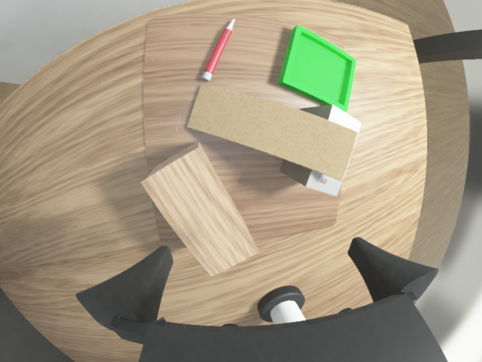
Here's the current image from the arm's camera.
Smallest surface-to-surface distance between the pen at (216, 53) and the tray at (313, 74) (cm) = 7 centimeters
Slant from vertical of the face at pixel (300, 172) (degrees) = 0°
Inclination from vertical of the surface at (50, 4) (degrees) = 0°
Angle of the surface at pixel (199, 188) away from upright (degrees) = 90°
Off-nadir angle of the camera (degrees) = 20°
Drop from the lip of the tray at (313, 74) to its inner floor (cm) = 1 centimeter
